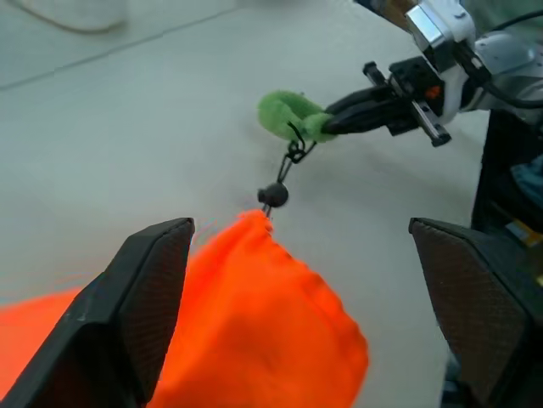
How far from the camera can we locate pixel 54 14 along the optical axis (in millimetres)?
319

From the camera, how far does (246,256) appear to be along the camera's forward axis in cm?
17.7

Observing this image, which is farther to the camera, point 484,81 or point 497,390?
point 484,81

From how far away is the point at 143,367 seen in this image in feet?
0.22

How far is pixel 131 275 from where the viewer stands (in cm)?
6.5

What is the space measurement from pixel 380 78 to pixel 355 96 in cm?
3.9

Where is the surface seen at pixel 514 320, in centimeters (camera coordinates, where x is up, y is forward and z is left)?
(-2.1, 6.0, -4.4)

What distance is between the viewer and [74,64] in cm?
30.3

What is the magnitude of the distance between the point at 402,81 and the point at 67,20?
32.0 cm

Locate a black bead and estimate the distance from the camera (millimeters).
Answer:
(273, 195), 246 millimeters

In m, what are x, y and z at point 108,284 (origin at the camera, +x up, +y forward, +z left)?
(-0.015, 0.064, 0.032)

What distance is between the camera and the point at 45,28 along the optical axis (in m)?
0.32

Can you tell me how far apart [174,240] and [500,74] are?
31.9 centimetres

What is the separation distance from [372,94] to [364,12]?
478 millimetres

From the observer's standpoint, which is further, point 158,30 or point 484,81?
point 158,30

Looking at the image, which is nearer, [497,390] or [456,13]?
[497,390]

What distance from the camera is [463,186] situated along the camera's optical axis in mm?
382

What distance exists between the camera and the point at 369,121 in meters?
0.28
